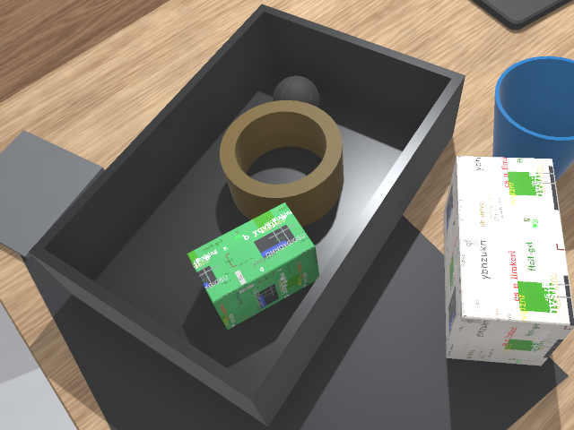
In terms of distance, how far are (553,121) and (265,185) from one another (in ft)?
0.835

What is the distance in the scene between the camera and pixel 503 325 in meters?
0.357

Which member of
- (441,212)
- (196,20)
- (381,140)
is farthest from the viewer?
(196,20)

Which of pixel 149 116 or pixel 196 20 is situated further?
pixel 196 20

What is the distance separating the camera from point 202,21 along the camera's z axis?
0.648 metres

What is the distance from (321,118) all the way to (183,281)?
178mm

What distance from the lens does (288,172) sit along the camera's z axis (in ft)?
1.708

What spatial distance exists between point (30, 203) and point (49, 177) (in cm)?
3.1

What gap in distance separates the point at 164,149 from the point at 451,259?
0.822 feet

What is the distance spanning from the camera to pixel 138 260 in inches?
19.28

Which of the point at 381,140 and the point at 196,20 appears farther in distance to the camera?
the point at 196,20

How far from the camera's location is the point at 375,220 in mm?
416

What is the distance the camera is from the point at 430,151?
47.6 centimetres

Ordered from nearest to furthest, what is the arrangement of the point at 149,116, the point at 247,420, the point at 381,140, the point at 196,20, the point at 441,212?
1. the point at 247,420
2. the point at 441,212
3. the point at 381,140
4. the point at 149,116
5. the point at 196,20

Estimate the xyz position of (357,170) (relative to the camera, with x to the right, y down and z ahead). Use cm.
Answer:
(6.2, -3.9, 51.3)

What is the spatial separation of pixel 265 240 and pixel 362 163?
14.1 centimetres

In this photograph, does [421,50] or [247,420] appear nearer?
[247,420]

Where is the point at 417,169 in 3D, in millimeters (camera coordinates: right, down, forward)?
(104, -36, 462)

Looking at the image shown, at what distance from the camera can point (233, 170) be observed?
0.468 meters

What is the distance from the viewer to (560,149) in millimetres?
427

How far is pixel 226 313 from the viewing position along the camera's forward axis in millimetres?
426

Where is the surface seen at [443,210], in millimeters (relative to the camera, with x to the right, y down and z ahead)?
(132, -3, 487)

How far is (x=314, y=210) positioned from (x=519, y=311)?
0.184 m
